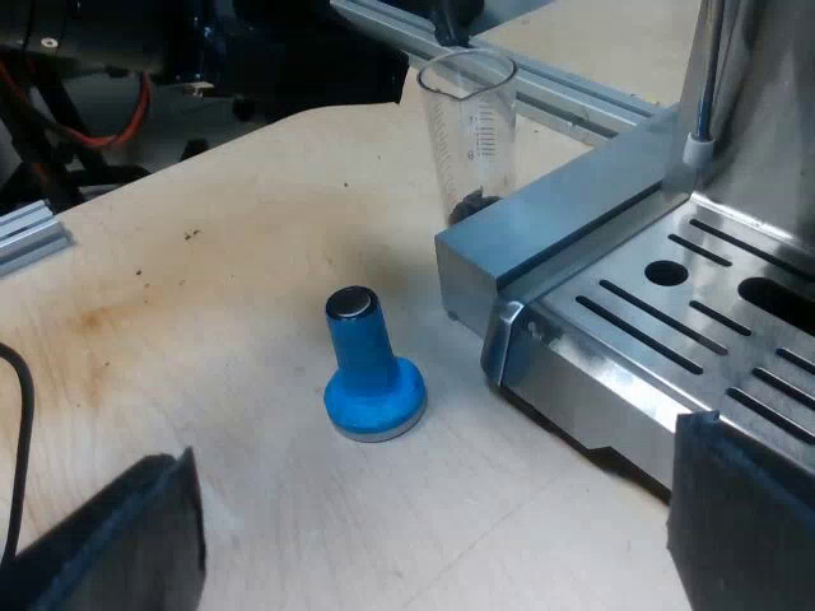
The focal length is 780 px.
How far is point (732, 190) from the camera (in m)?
0.377
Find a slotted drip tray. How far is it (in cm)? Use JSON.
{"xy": [713, 306], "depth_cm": 33.6}
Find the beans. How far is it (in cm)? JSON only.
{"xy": [475, 201], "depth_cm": 44.0}
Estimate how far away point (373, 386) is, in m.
0.368
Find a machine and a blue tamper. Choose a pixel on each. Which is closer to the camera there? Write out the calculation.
Machine: pixel (560, 217), depth ≈ 40.8 cm
Blue tamper: pixel (369, 369), depth ≈ 36.2 cm
Comparison: 36.2 < 40.8
Closer to the camera: blue tamper
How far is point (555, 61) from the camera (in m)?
0.657
